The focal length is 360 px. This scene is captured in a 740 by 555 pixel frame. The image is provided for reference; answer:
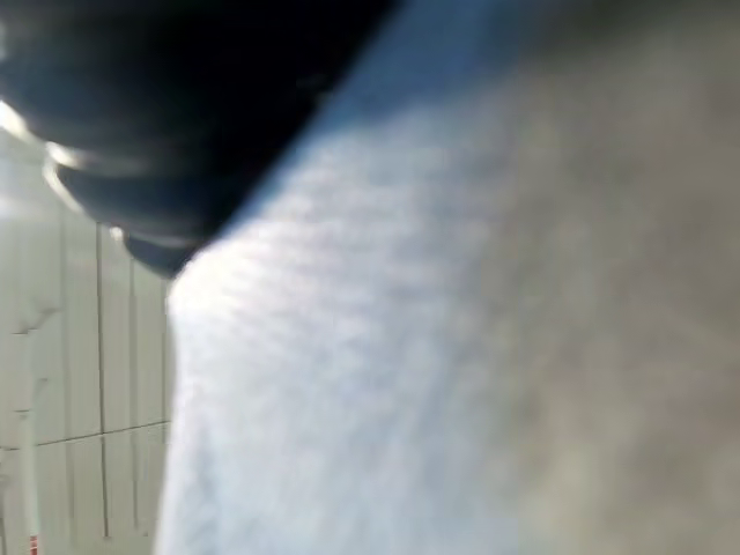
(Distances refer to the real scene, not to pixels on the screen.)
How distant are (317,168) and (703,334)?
0.067 m

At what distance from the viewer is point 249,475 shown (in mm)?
65

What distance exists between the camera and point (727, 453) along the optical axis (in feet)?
0.145

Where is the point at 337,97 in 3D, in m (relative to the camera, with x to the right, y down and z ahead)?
(-0.003, -0.039, 0.073)

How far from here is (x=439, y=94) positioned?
0.066 m

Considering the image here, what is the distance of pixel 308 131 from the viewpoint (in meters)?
0.075

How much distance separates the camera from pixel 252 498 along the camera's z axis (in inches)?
2.48

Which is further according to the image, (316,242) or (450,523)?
(316,242)

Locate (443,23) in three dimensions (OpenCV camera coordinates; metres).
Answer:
(0.016, -0.048, 0.065)

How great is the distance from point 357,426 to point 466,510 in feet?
0.064

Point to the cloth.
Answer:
(463,348)

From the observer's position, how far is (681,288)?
49 mm

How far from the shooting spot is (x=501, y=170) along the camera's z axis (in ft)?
0.199

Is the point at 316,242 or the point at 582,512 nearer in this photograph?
the point at 582,512

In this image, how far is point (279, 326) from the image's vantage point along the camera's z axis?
74mm

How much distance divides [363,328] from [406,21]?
0.056 metres
